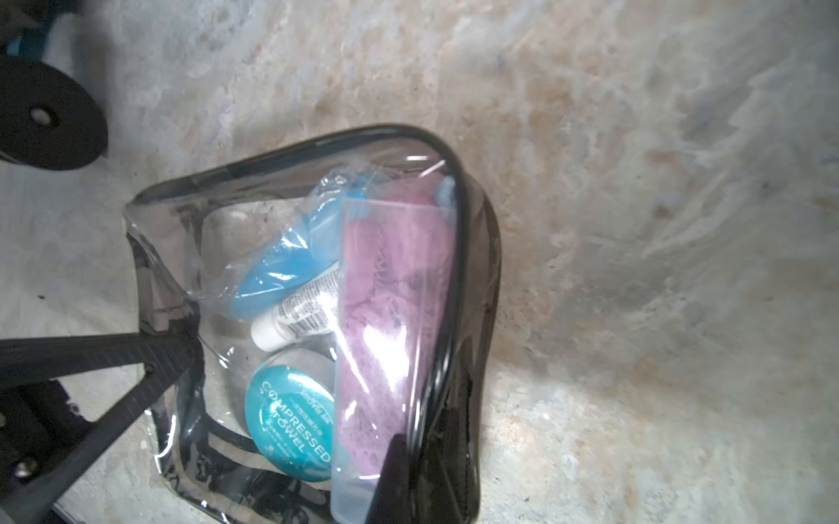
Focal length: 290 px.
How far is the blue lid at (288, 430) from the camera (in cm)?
14.0
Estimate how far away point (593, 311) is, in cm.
11.6
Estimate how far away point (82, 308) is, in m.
0.25
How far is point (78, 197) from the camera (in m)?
0.23
